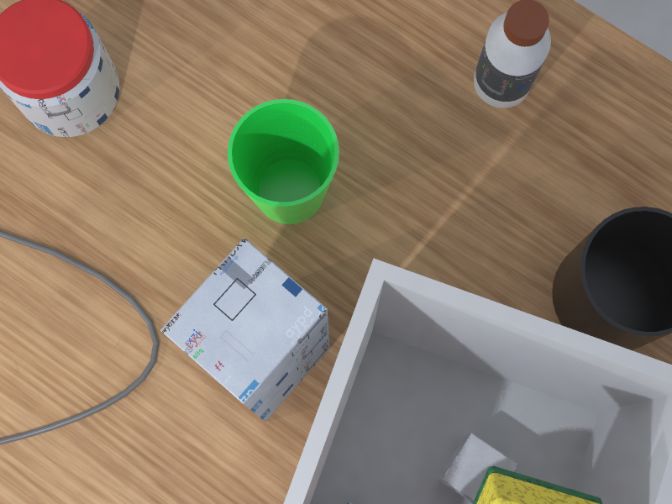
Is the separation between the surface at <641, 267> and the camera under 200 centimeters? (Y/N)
Y
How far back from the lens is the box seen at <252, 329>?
63.8 centimeters
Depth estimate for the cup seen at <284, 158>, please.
85.8 centimeters
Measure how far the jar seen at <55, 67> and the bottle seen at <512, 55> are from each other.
32.6 centimeters
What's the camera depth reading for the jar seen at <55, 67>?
77.8 centimeters
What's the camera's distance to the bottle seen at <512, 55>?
78.2 centimeters
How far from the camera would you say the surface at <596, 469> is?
76.0 centimeters
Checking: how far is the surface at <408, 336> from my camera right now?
79.3 centimeters
